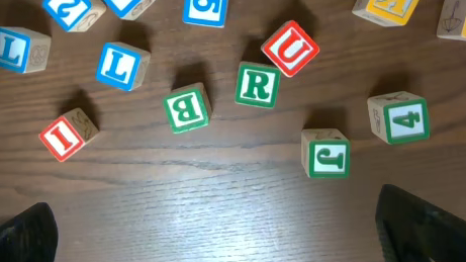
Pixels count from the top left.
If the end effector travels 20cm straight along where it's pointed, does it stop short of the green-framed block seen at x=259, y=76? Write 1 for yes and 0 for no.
0
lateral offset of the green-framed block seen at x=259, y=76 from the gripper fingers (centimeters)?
Right: 3.9cm.
